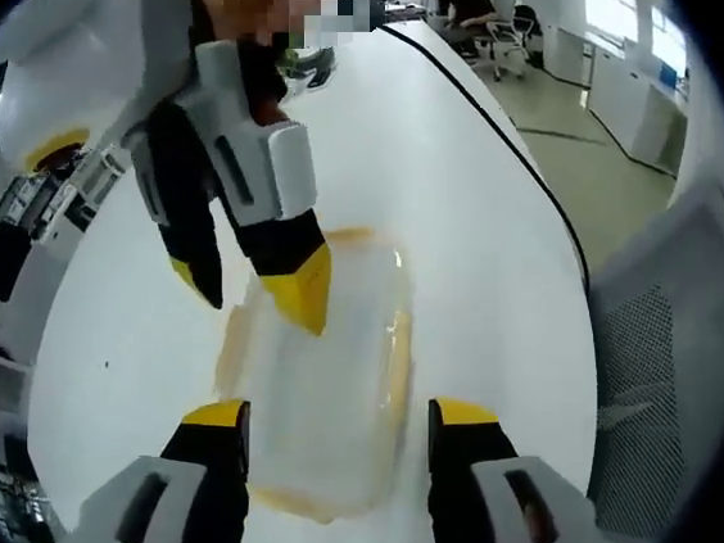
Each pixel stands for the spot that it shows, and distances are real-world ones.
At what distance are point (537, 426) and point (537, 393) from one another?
27 mm

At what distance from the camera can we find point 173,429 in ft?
0.65

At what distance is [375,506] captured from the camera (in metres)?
0.15

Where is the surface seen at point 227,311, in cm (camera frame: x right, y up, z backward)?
(-14.1, -4.2, -26.1)

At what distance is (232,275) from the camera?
0.28 meters

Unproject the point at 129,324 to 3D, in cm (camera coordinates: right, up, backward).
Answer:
(-34.1, -7.7, -28.5)

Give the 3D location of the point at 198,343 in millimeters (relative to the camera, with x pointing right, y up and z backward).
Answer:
(-174, -77, -246)

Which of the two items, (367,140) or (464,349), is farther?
(367,140)

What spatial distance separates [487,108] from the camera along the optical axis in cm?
37.1

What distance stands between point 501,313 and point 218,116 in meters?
0.23

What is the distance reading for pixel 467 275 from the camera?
0.23 m

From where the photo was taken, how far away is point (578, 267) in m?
0.21

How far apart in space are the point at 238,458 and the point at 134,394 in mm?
311

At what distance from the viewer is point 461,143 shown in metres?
0.33

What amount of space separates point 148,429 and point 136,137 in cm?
30.5

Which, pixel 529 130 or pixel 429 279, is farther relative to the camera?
pixel 529 130

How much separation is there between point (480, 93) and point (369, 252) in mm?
420

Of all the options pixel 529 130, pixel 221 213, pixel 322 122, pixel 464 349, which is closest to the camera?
pixel 464 349

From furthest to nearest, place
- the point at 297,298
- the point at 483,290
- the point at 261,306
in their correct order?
the point at 261,306, the point at 483,290, the point at 297,298

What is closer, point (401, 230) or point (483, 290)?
point (483, 290)

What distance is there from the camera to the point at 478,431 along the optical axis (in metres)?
0.08

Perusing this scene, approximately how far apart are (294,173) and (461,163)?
29.2 centimetres

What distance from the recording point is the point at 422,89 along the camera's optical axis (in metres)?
0.44
